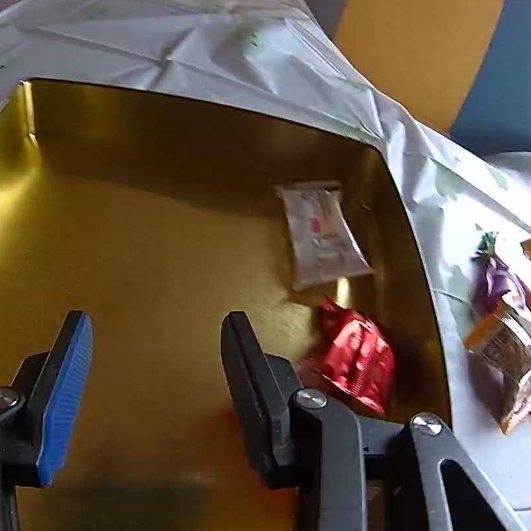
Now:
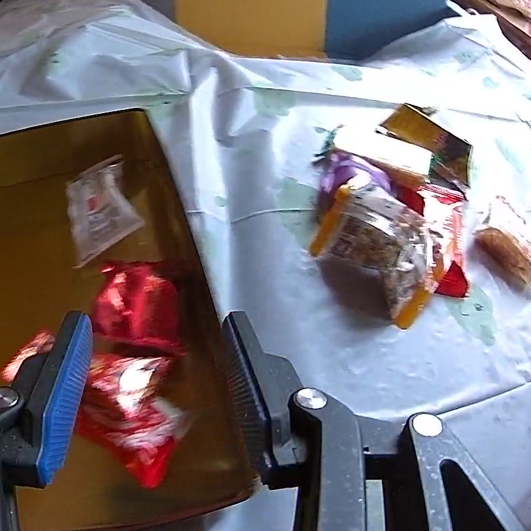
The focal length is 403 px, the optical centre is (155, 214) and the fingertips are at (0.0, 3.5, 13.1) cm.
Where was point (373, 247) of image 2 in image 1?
[516, 359]
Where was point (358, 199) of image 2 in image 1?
[514, 312]
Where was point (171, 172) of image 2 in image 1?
[409, 232]
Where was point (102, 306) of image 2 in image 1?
[336, 349]
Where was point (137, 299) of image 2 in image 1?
[366, 355]
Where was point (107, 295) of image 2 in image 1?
[341, 339]
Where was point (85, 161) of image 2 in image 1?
[301, 172]
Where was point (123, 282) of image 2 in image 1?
[358, 332]
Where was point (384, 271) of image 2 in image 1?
[515, 382]
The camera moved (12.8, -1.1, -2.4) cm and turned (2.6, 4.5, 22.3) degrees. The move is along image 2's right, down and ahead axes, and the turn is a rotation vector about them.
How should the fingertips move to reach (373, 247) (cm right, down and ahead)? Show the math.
In image 1: (516, 359)
Lens distortion: too large to triangulate
Depth ≈ 23.0 cm
Right of the camera ≈ 13.9 cm
Down from the camera ≈ 2.1 cm
Offset = (right, down, depth) - fingertips = (13.9, 2.1, 23.0) - (0.0, 3.5, 13.1) = (13.9, -1.4, 9.9) cm
Is that point where the fingertips would close? no
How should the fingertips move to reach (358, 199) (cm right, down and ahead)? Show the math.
In image 1: (514, 312)
Lens distortion: too large to triangulate
Depth ≈ 25.1 cm
Right of the camera ≈ 13.8 cm
Down from the camera ≈ -1.0 cm
Offset = (right, down, depth) - fingertips = (13.8, -1.0, 25.1) - (0.0, 3.5, 13.1) = (13.8, -4.5, 12.0) cm
Is that point where the fingertips would close? no
